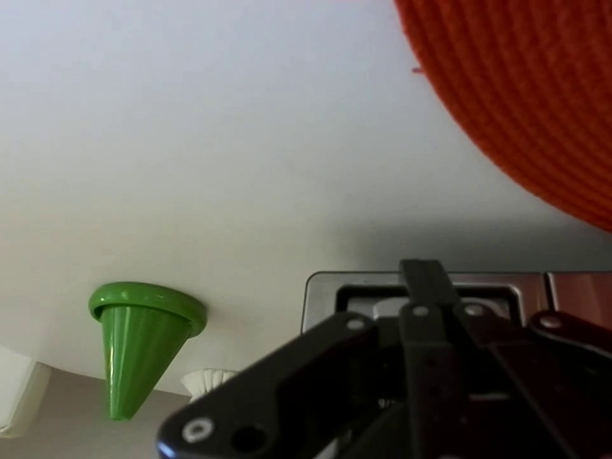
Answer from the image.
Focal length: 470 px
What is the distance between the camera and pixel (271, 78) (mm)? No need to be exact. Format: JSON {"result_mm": 134}
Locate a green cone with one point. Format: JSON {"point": [141, 338]}
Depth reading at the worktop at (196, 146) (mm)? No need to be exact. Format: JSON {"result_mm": 165}
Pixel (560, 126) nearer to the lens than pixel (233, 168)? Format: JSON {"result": true}
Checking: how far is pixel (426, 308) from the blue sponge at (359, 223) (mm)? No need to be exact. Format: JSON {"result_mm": null}
